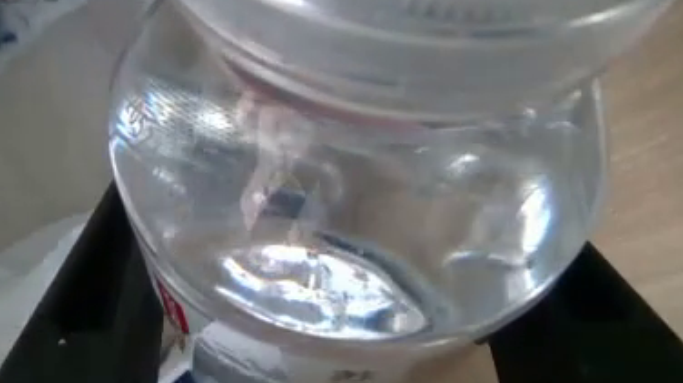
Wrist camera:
Where along the depth axis is pixel (645, 251), counting from the camera?

The photo places pixel (645, 251) at a depth of 39.3 centimeters.

Depth of pixel (40, 251) from the viewer?

In camera coordinates, pixel (40, 251) has a depth of 26.9 centimeters.

How far off is pixel (44, 106) from whoever took this picture?

The distance between the lens and pixel (44, 106) is 29.9 centimeters.

